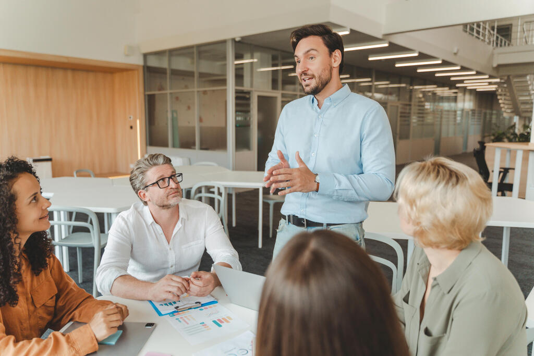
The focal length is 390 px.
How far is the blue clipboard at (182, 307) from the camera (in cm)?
146.4
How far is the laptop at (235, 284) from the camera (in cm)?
137.4
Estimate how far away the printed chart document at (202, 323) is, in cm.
134.0
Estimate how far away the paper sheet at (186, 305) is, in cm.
148.9
